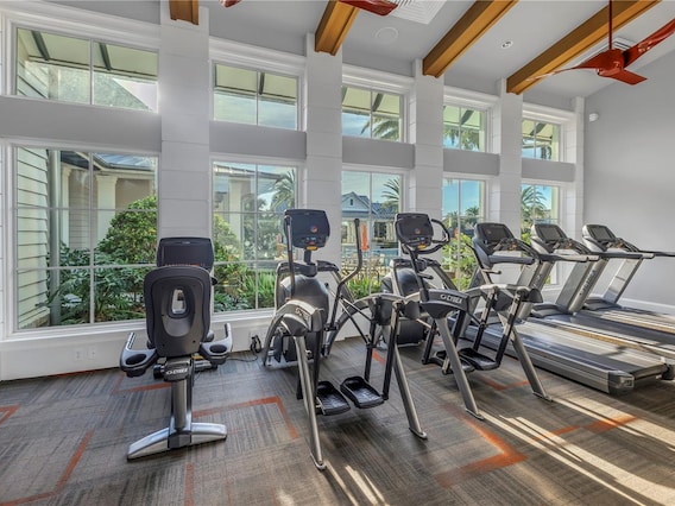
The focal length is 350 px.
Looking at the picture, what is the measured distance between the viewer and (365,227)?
5.48 m

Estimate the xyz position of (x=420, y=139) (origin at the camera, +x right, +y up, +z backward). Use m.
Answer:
(1.31, 1.79, -5.50)

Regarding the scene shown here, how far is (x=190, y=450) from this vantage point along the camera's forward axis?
2486mm

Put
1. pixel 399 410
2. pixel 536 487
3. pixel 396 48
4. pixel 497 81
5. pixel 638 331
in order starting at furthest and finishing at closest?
pixel 497 81
pixel 396 48
pixel 638 331
pixel 399 410
pixel 536 487

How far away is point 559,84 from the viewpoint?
6.56m

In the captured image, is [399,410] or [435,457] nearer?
[435,457]

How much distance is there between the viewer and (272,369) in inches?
155

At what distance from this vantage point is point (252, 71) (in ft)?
16.0

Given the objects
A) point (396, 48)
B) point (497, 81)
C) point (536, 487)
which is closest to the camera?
point (536, 487)

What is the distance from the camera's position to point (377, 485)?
2.10 m

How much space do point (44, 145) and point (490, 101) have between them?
6533mm

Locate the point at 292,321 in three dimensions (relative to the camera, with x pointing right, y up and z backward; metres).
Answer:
(-0.33, -0.50, -2.61)

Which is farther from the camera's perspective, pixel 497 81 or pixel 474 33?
pixel 497 81

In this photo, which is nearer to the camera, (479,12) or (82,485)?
(82,485)

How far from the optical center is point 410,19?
462 cm

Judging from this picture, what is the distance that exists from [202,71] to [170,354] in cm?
349

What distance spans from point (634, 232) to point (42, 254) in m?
9.12

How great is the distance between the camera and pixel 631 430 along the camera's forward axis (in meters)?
2.59

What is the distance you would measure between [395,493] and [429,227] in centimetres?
247

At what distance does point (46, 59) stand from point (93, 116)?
864 millimetres

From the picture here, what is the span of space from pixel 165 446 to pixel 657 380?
4584 millimetres

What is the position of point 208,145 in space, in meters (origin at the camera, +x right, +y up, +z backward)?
(-1.57, 1.32, -4.38)

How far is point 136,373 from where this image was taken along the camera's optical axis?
2360 millimetres
